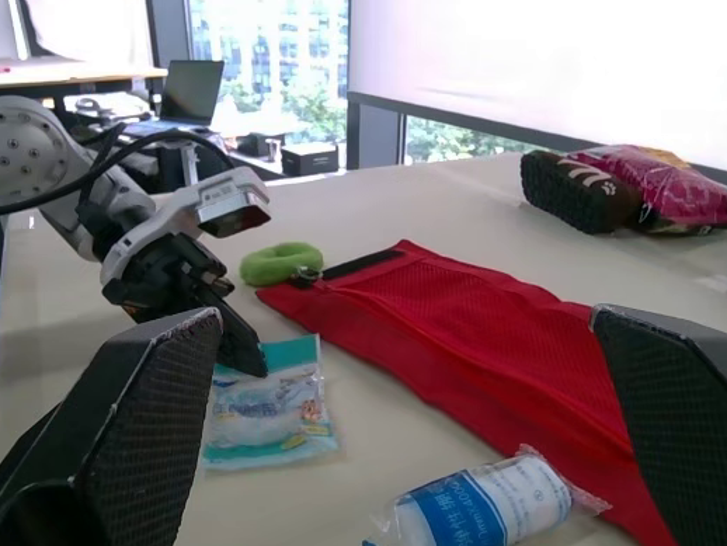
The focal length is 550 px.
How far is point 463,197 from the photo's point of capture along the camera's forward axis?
0.73 metres

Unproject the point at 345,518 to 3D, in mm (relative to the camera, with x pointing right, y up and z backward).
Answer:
(-9, -117, -255)

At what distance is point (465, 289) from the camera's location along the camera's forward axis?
1.476 feet

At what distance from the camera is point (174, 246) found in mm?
353

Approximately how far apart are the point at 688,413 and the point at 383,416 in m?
0.26

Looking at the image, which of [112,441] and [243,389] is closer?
[112,441]

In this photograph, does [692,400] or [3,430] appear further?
[3,430]

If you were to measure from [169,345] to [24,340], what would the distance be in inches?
15.40

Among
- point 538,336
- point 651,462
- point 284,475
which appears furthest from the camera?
point 538,336

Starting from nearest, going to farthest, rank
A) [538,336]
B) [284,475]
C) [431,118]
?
[284,475], [538,336], [431,118]

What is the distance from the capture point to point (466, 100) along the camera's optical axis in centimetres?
117.9

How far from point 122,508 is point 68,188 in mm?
344

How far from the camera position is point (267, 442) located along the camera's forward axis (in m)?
0.30

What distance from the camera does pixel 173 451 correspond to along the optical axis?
0.08 meters

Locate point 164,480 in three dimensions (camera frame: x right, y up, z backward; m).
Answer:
(-0.027, -0.028, -0.073)

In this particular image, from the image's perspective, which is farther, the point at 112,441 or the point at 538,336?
the point at 538,336

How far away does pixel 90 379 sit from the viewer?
68mm

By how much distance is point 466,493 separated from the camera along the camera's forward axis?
23.6 centimetres

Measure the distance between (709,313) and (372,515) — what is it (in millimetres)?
346

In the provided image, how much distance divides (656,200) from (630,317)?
0.56 m

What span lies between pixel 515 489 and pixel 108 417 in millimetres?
220

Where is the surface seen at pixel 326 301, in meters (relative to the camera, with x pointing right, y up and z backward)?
(-0.029, -0.022, -0.425)

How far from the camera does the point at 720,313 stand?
0.45 metres
